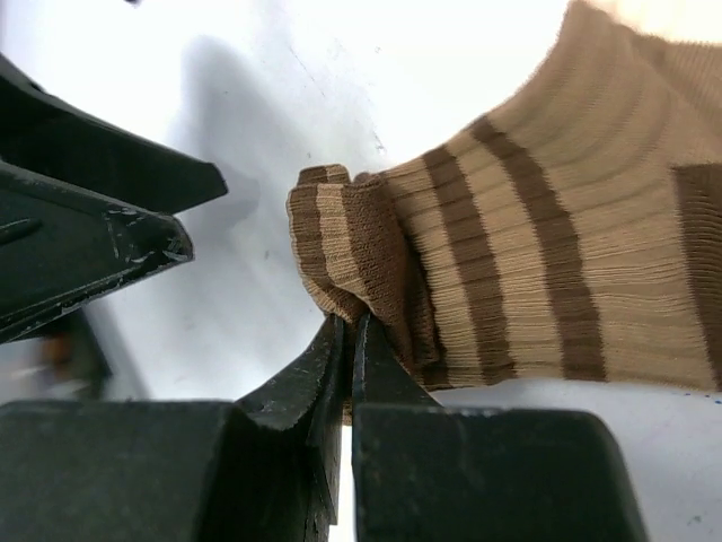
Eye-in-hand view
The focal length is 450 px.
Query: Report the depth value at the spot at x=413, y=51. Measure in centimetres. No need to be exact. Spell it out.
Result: Fourteen centimetres
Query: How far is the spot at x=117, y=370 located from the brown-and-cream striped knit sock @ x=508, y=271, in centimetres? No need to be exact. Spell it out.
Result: Thirty-three centimetres
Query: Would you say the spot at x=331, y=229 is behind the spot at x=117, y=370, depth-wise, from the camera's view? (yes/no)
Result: No
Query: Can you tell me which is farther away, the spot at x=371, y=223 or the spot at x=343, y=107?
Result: The spot at x=343, y=107
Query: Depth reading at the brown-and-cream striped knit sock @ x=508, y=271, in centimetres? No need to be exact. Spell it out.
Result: Twelve centimetres
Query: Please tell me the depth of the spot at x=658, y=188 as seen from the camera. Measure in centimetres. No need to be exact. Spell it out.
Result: Ten centimetres
